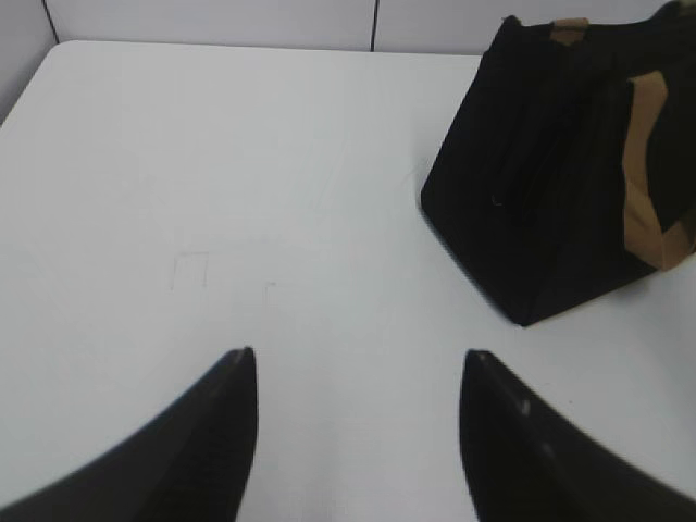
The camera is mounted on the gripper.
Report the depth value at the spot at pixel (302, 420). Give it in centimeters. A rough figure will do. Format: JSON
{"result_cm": 36}
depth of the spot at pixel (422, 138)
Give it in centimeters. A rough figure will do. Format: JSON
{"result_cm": 58}
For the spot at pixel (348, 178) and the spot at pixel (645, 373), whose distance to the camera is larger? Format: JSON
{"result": "spot at pixel (348, 178)"}
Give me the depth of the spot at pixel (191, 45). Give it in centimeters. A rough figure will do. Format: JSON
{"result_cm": 71}
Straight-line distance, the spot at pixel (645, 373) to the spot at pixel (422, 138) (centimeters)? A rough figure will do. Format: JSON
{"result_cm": 31}
